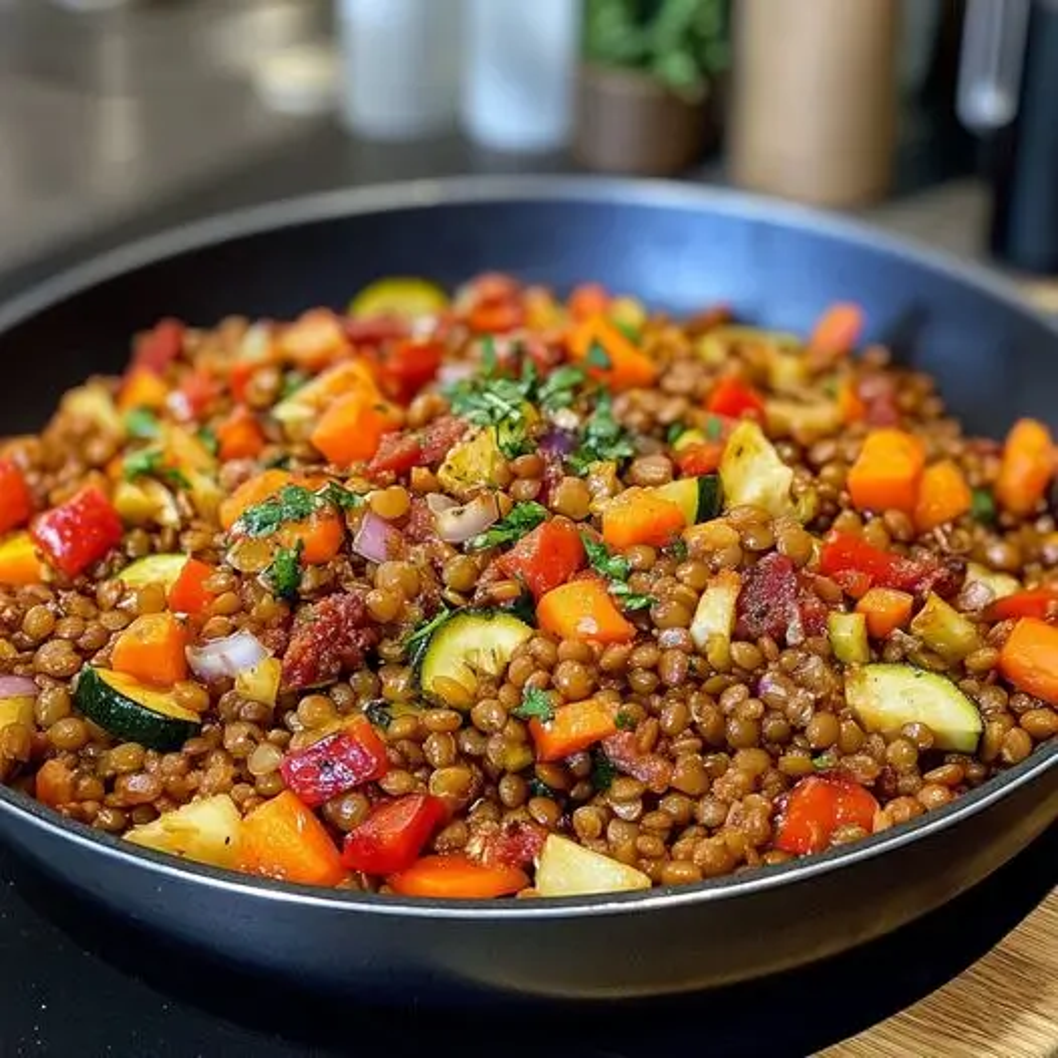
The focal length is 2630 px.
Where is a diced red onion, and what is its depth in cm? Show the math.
Location: (226, 656)
Opposite edges: (190, 664), (264, 648)
Apparent size = √((264 - 190)² + (664 - 648)²) = 76 px
Actual size ≈ 1.6 cm
Distance from the camera = focal length · actual size / apparent size = 2630 · 1.6 / 76 = 55.4 cm
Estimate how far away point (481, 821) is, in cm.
52.1
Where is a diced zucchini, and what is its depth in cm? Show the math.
Location: (914, 704)
Opposite edges: (845, 680), (982, 729)
Apparent size = √((982 - 845)² + (729 - 680)²) = 145 px
Actual size ≈ 3.0 cm
Distance from the camera = focal length · actual size / apparent size = 2630 · 3.0 / 145 = 54.4 cm
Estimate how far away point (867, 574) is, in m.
0.56
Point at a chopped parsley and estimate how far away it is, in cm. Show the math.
Location: (294, 507)
Opposite edges: (240, 521), (359, 495)
Apparent size = √((359 - 240)² + (521 - 495)²) = 122 px
Actual size ≈ 2.5 cm
Distance from the camera = focal length · actual size / apparent size = 2630 · 2.5 / 122 = 53.9 cm
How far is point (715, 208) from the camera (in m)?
0.71
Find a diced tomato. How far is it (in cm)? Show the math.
Location: (877, 566)
Opposite edges: (819, 554), (944, 582)
Apparent size = √((944 - 819)² + (582 - 554)²) = 128 px
Actual size ≈ 2.7 cm
Distance from the camera = focal length · actual size / apparent size = 2630 · 2.7 / 128 = 55.5 cm
